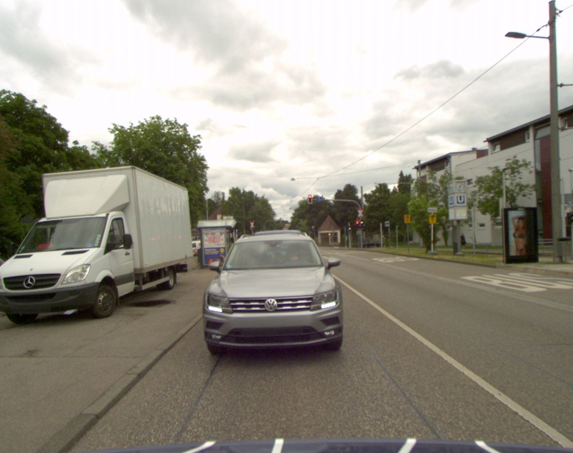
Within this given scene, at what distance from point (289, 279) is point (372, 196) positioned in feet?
194

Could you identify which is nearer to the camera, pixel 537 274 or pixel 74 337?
pixel 74 337

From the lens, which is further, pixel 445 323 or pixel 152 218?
pixel 152 218

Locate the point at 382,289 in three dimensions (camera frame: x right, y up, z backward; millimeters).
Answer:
(2979, -1976, -12195)

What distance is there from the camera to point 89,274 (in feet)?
24.3

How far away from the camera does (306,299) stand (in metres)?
4.72

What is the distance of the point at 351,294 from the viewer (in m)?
11.1

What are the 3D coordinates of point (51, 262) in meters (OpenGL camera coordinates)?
(-4.55, -0.71, -7.42)

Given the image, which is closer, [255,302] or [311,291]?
[255,302]

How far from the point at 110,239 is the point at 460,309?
826 cm

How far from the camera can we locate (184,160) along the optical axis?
48.9 meters

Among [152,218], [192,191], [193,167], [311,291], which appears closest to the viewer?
[311,291]

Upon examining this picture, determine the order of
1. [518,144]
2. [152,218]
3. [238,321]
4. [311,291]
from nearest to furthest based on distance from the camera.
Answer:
[238,321]
[311,291]
[152,218]
[518,144]

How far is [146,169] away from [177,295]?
38784 millimetres

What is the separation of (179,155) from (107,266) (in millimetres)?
46024

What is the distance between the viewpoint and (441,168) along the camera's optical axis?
49061mm

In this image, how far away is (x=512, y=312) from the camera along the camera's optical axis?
8.29 metres

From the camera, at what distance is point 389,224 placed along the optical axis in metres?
58.9

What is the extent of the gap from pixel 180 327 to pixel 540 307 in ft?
25.9

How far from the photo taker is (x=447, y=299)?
1007 centimetres

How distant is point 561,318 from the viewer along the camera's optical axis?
24.8ft

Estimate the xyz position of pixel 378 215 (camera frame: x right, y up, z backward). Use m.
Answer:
(14.29, 1.55, -61.68)

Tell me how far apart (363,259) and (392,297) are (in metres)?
17.5
